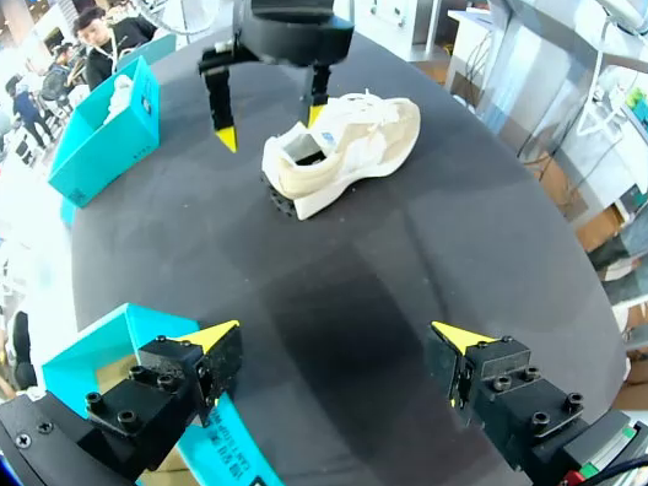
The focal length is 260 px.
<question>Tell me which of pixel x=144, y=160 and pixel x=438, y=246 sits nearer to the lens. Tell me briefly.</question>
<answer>In the comparison between pixel x=144, y=160 and pixel x=438, y=246, the closer to the camera is pixel x=438, y=246.</answer>
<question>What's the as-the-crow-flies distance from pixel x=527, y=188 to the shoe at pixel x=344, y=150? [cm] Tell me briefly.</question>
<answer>Straight-line distance, pixel x=527, y=188 to the shoe at pixel x=344, y=150: 35.5 cm.</answer>
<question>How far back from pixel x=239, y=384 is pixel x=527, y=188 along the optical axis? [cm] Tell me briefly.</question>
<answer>The camera's distance to pixel x=527, y=188 is greater than its distance to pixel x=239, y=384 by 6.8 cm.</answer>
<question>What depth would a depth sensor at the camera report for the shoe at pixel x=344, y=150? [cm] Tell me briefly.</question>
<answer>Relative to the camera, the shoe at pixel x=344, y=150 sits at a depth of 33.7 cm.</answer>
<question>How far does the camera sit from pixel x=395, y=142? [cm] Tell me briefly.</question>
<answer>Pixel x=395, y=142 appears at a camera distance of 37.6 cm.</answer>
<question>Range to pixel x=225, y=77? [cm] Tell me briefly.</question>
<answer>Pixel x=225, y=77 appears at a camera distance of 17.5 cm.</answer>
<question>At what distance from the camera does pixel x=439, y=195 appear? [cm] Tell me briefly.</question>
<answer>Looking through the camera, pixel x=439, y=195 is about 37.8 cm away.</answer>
